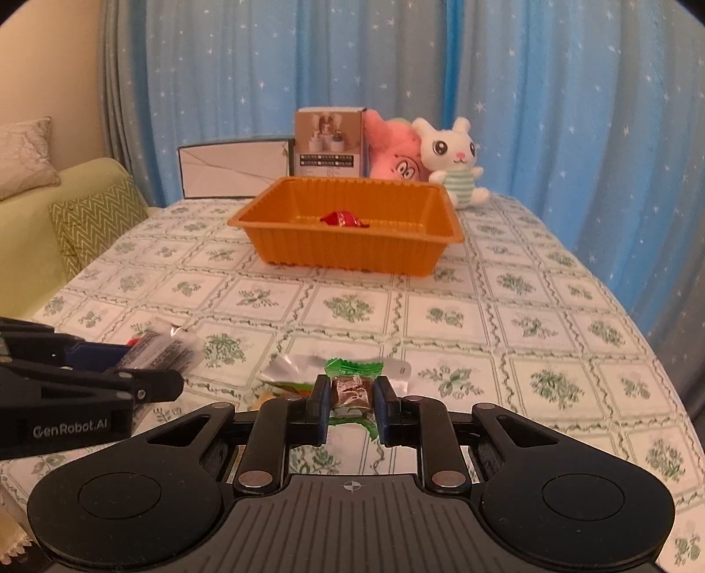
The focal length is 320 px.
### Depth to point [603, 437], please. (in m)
0.193 m.

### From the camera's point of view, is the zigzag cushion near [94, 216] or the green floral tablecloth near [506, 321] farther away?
The zigzag cushion.

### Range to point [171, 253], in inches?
17.6 in.

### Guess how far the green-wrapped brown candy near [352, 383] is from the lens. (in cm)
13.3 cm.

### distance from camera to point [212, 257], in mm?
434 mm.

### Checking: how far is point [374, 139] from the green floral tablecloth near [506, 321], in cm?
45.0 cm.

